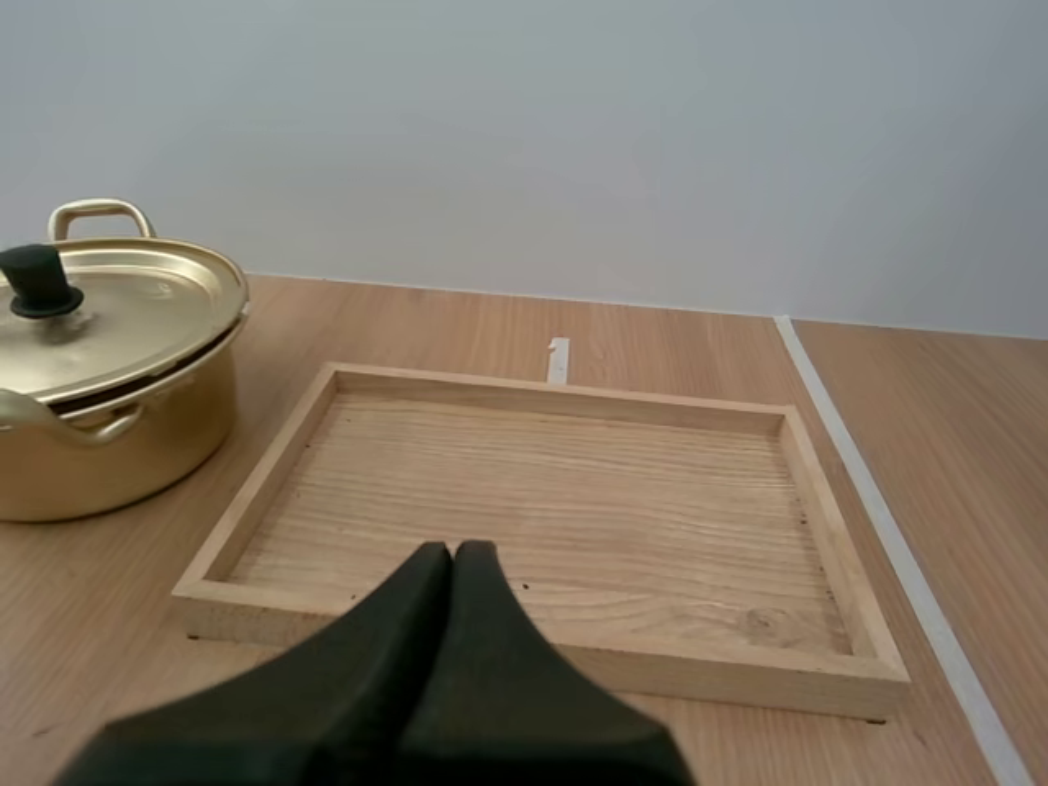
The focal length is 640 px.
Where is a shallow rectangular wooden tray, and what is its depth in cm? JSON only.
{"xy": [541, 492], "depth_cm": 30.1}
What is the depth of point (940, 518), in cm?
31.0
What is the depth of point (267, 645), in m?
0.238
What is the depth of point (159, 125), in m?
0.432
